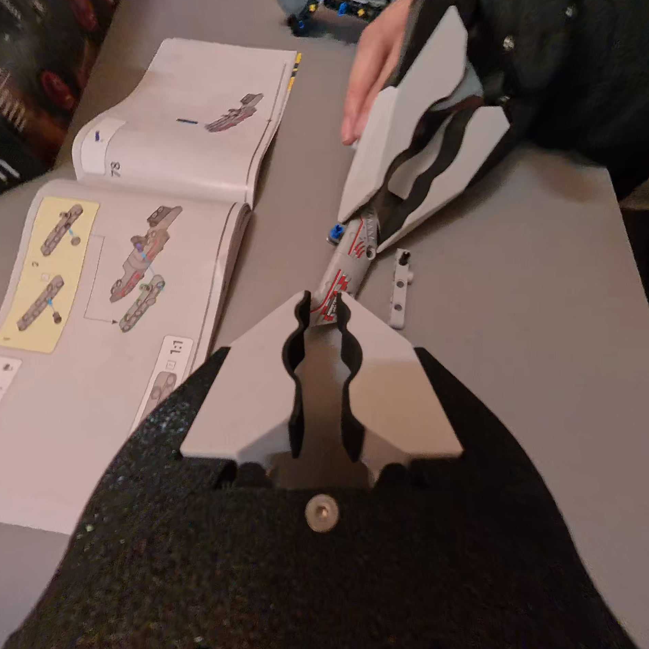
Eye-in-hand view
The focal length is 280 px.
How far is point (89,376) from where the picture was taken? approx. 15.0cm
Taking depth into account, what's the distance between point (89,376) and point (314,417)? approx. 12.4cm
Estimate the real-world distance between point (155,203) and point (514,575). approx. 22.2cm
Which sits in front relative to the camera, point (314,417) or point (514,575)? point (514,575)
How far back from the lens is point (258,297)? approx. 17.2cm
